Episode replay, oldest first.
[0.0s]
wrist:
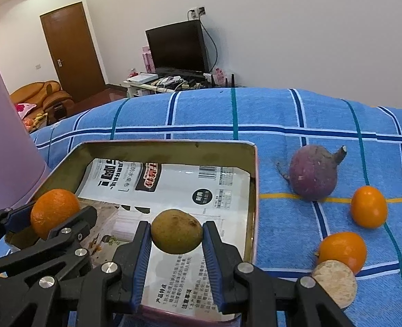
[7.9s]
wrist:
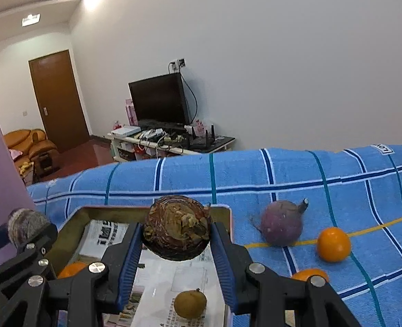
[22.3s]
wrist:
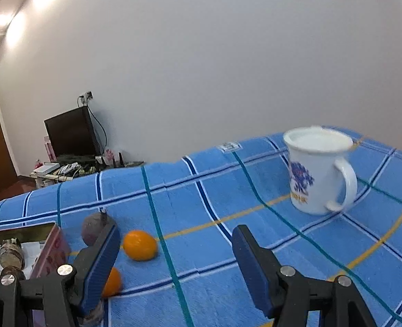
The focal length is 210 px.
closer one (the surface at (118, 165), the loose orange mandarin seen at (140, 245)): The loose orange mandarin seen at (140, 245).
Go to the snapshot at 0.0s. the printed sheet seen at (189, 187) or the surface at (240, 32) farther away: The surface at (240, 32).
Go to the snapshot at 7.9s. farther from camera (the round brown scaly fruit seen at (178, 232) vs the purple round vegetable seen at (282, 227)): The purple round vegetable.
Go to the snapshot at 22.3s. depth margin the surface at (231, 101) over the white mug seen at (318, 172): 37.9 inches.
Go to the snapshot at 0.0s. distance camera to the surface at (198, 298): 4.8 inches.
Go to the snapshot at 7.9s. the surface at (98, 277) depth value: 2.5 inches.
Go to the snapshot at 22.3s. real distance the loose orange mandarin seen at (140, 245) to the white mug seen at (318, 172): 8.9 inches.
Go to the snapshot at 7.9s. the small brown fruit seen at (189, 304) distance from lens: 5.6 inches.
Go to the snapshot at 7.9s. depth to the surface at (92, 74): 116.0 inches.
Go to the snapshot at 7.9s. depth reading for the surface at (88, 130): 154.8 inches.
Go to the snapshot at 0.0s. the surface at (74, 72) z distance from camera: 129.1 inches.
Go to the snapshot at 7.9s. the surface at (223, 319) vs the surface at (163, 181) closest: The surface at (223, 319).
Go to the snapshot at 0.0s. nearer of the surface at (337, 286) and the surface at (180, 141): The surface at (337, 286).
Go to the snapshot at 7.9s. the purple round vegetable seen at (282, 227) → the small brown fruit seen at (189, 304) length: 4.7 inches.
